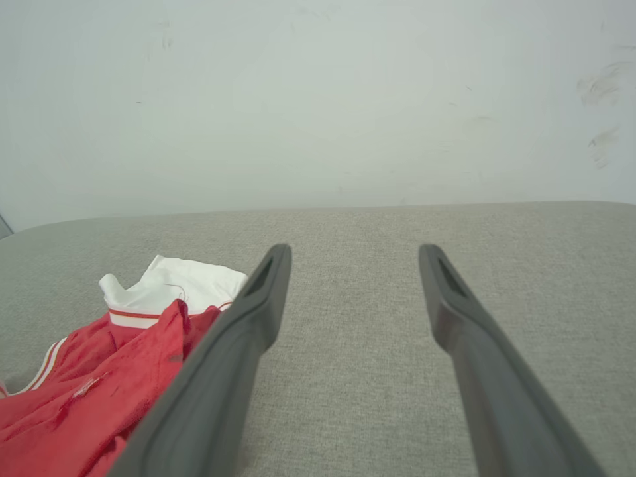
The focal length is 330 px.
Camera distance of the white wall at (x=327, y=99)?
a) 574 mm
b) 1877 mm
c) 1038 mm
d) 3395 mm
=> a) 574 mm
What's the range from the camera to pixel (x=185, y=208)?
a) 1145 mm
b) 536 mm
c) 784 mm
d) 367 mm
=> c) 784 mm
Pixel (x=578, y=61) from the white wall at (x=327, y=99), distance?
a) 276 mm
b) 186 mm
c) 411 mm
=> c) 411 mm
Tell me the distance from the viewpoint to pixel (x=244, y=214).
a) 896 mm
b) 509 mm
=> b) 509 mm
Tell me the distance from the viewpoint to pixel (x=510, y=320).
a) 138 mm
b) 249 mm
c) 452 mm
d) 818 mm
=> b) 249 mm
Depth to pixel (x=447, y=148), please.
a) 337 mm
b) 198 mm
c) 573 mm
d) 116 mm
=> c) 573 mm
